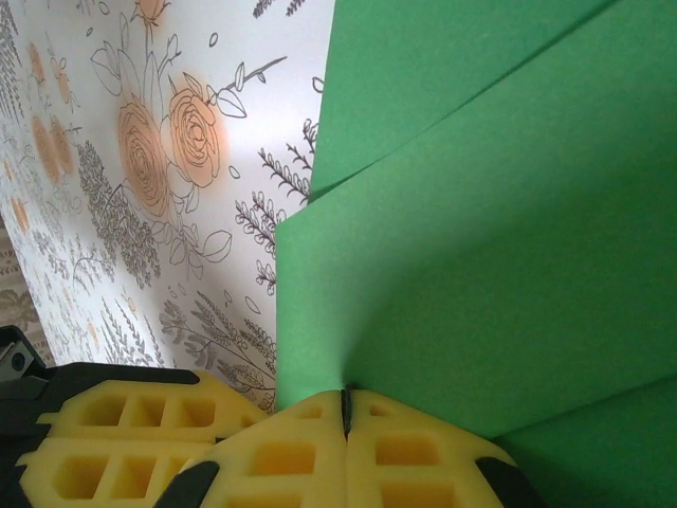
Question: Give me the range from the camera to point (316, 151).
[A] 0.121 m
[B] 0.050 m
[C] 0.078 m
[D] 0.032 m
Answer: C

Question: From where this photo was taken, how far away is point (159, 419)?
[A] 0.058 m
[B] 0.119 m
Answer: B

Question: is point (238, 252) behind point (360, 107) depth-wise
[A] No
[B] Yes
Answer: B

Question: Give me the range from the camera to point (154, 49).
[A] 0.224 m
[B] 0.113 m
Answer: B

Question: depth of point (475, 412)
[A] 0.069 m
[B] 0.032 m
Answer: A

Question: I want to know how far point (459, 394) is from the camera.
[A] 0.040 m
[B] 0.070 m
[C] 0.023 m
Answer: B

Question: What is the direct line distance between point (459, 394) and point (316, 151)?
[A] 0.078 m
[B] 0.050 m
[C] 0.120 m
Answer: B

